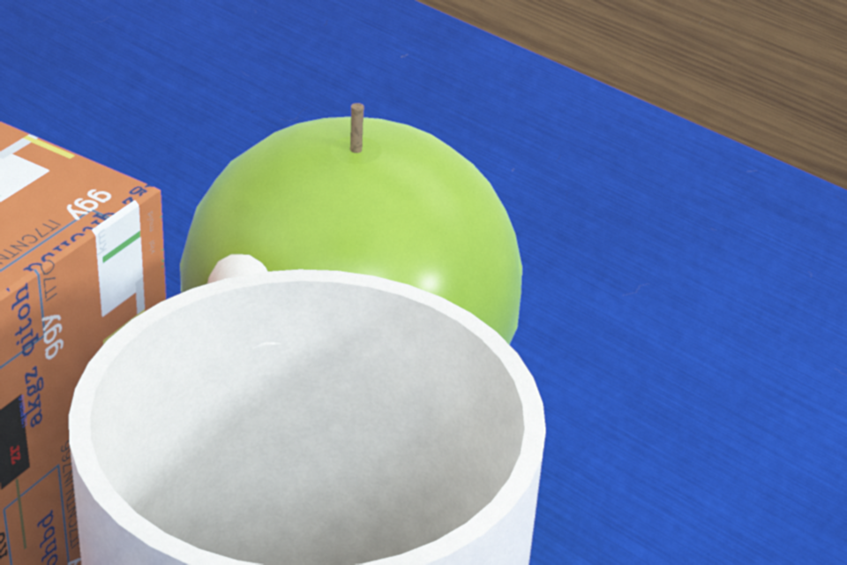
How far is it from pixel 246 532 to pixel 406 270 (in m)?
0.060

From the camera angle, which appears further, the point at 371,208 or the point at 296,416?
the point at 371,208

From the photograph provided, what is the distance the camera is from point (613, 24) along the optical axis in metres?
2.408

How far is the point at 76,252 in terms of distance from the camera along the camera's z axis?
11.41 inches

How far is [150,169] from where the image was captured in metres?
0.454

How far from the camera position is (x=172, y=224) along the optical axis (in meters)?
0.434

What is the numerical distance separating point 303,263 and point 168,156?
14.4cm

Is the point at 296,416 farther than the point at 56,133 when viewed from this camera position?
No

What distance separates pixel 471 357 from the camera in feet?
0.881

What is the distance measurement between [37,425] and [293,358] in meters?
0.050

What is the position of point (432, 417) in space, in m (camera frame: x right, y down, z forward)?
(0.002, 0.023, 0.283)

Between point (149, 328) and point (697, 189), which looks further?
point (697, 189)

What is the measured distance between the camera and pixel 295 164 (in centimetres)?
33.9

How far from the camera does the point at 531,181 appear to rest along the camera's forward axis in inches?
18.06

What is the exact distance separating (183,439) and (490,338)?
0.186 ft

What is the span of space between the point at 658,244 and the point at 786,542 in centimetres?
10.7

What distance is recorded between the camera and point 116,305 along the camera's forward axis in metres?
0.306

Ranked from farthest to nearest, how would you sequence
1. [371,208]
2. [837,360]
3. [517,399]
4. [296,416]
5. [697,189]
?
[697,189]
[837,360]
[371,208]
[296,416]
[517,399]

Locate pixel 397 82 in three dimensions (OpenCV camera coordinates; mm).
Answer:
(-8, -59, 498)

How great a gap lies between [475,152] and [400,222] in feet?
0.468

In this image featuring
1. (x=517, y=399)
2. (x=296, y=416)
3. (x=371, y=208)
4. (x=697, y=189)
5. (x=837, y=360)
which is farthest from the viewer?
(x=697, y=189)

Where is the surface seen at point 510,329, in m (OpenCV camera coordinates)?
(0.018, 0.010, 0.352)

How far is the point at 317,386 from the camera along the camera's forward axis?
288 millimetres
